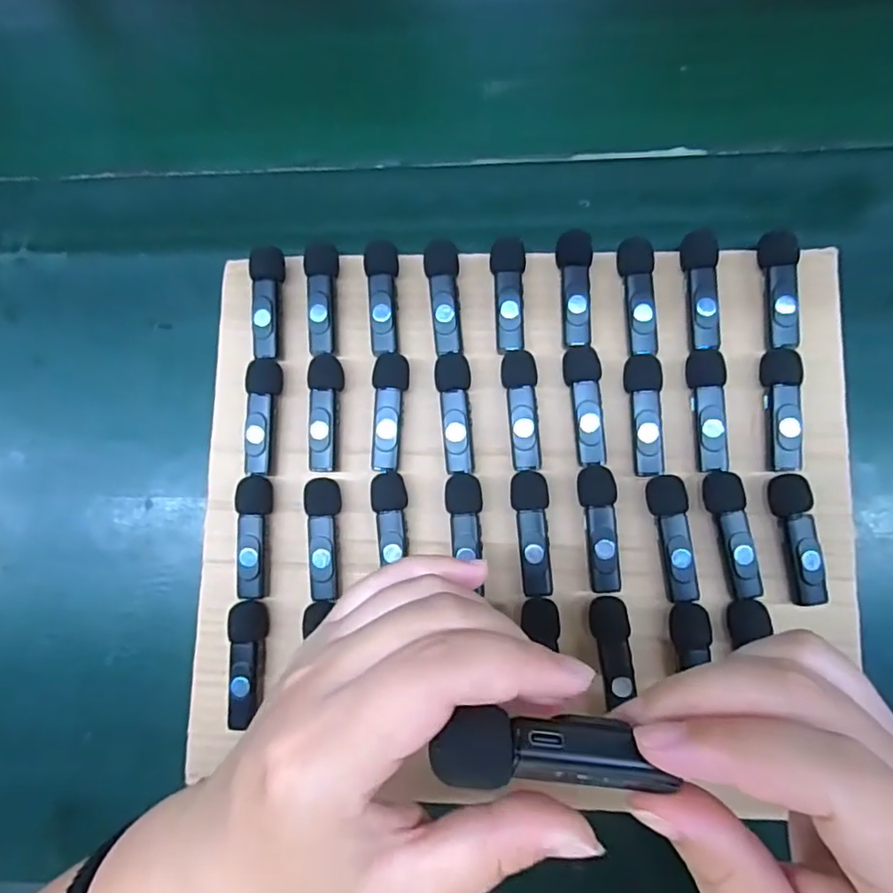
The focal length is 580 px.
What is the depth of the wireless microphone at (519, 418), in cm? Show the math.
Edges: (516, 350), (528, 470)
Real span across the line of sight ≈ 6.6 cm
Apparent span = sqrt((528 - 516)^2 + (470 - 350)^2) = 121 px
Depth = focal length * real span / apparent span = 580 * 6.6 / 121 = 31.6 cm
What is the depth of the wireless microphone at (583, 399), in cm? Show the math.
Edges: (580, 347), (590, 465)
Real span across the line of sight ≈ 6.5 cm
Apparent span = sqrt((590 - 580)^2 + (465 - 347)^2) = 118 px
Depth = focal length * real span / apparent span = 580 * 6.5 / 118 = 31.9 cm
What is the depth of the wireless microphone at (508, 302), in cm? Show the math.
Edges: (507, 238), (507, 352)
Real span across the line of sight ≈ 6.4 cm
Apparent span = 352 - 238 = 114 px
Depth = focal length * real span / apparent span = 580 * 6.4 / 114 = 32.6 cm
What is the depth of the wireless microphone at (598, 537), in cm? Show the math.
Edges: (595, 465), (601, 593)
Real span across the line of sight ≈ 6.8 cm
Apparent span = sqrt((601 - 595)^2 + (593 - 465)^2) = 128 px
Depth = focal length * real span / apparent span = 580 * 6.8 / 128 = 30.8 cm
